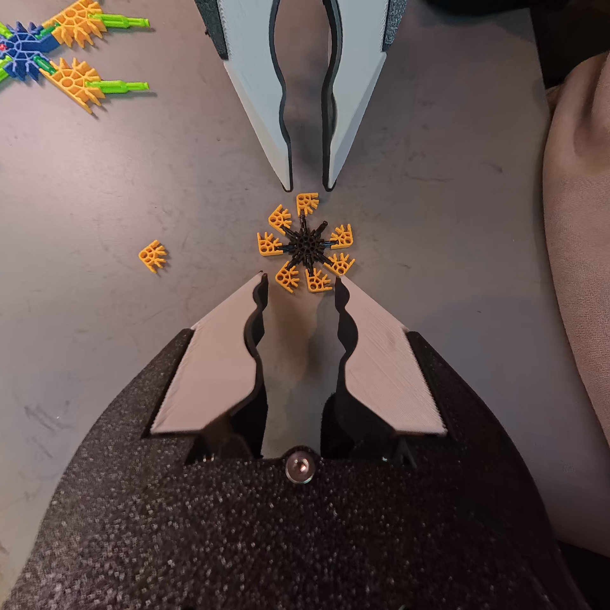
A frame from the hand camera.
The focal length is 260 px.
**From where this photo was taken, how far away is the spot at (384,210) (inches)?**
About 6.8 inches

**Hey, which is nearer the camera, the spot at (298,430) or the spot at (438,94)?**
The spot at (298,430)

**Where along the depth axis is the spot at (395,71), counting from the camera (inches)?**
About 7.5 inches

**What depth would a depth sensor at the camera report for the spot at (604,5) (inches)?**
About 8.7 inches

